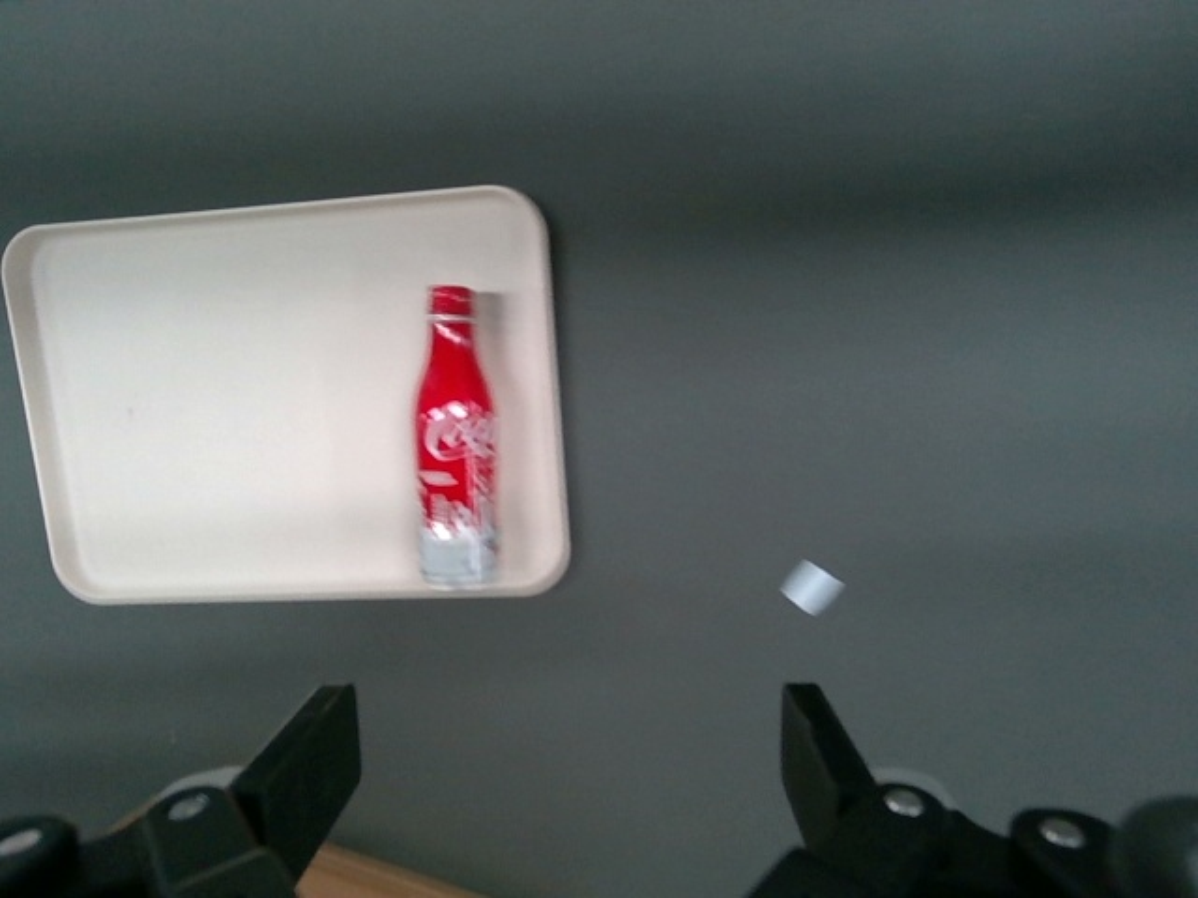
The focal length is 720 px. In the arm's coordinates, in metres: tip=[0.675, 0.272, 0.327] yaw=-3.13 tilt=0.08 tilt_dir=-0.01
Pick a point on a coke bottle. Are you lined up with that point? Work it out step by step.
Coke bottle: pixel (455, 412)
Where the gripper would land: (633, 465)
Error right in the image ≈ -0.111 m
Error up in the image ≈ 0.040 m
Image right, in the arm's axes = (cos(yaw), sin(yaw)) = (cos(-3.13), sin(-3.13)) = (-1.000, -0.012)
Image up, in the arm's axes = (-sin(yaw), cos(yaw)) = (0.012, -1.000)
Move = error right × image right + error up × image up = -0.111 × (-1.000, -0.012) + 0.040 × (0.012, -1.000) = (0.111, -0.039) m
Goal = tip + move = (0.675, 0.272) + (0.111, -0.039) = (0.786, 0.233) m
Length of the move = √(0.111² + (-0.039)²) = 0.118 m
Lined up (within 0.02 m)? 0.118 ≥ 0.02, so no
